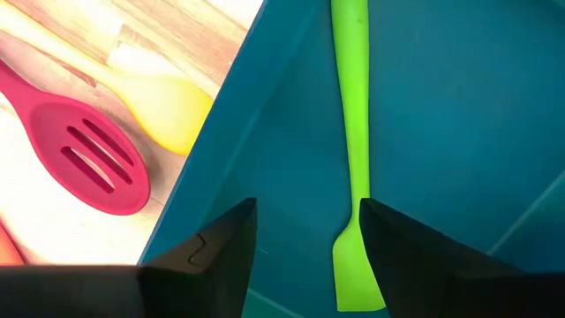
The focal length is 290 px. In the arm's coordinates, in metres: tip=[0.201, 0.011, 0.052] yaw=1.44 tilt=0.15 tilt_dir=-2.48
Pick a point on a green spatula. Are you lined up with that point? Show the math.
Green spatula: at (354, 168)
Spot straight below the gripper: (311, 165)
Error right in the picture ~ 0.024 m
Error up in the picture ~ 0.000 m
Picture right, in the arm's axes = (cos(yaw), sin(yaw)) = (cos(1.44), sin(1.44)) = (0.130, 0.991)
Picture up, in the arm's axes = (-sin(yaw), cos(yaw)) = (-0.991, 0.130)
Move = error right * picture right + error up * picture up = 0.024 * (0.130, 0.991) + 0.000 * (-0.991, 0.130) = (0.003, 0.024) m
Target = tip + move = (0.201, 0.011) + (0.003, 0.024) = (0.204, 0.035) m
Distance to move = sqrt(0.003**2 + 0.024**2) = 0.024 m
Lined up (within 0.02 m)? 0.024 >= 0.02, so no
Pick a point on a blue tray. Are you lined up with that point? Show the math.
Blue tray: at (459, 132)
Spot straight below the gripper: (311, 165)
Error right in the picture ~ 0.080 m
Error up in the picture ~ 0.021 m
Picture right, in the arm's axes = (cos(yaw), sin(yaw)) = (cos(1.44), sin(1.44)) = (0.130, 0.991)
Picture up, in the arm's axes = (-sin(yaw), cos(yaw)) = (-0.991, 0.130)
Move = error right * picture right + error up * picture up = 0.080 * (0.130, 0.991) + 0.021 * (-0.991, 0.130) = (-0.010, 0.082) m
Target = tip + move = (0.201, 0.011) + (-0.010, 0.082) = (0.191, 0.093) m
Distance to move = sqrt((-0.010)**2 + 0.082**2) = 0.083 m
Lined up (within 0.02 m)? 0.083 >= 0.02, so no
